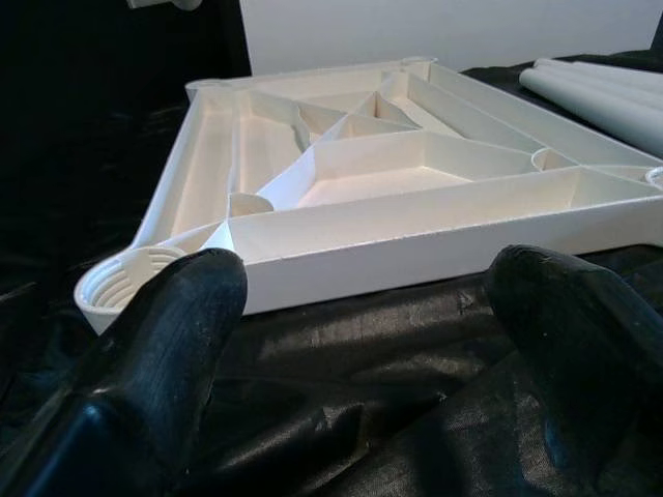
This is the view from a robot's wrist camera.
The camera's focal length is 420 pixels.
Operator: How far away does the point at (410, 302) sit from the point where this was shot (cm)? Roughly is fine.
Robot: 21 cm.
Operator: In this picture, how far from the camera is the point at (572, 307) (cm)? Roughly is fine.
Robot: 7 cm.
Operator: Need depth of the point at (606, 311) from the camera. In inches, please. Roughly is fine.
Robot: 3 in.
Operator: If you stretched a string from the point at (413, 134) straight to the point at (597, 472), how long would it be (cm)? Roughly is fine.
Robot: 33 cm.
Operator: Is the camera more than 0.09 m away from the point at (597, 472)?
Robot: No.
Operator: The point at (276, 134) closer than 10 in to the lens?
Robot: No.
